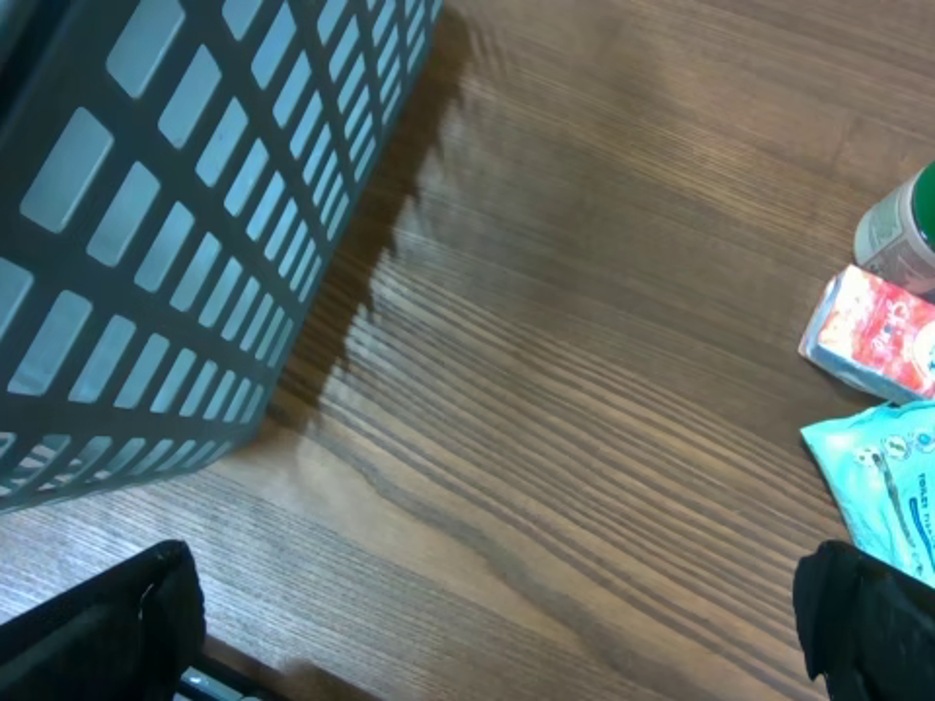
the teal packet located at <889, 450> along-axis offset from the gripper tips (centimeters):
20.3
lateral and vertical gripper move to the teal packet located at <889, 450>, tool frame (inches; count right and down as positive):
+7.9, +4.7
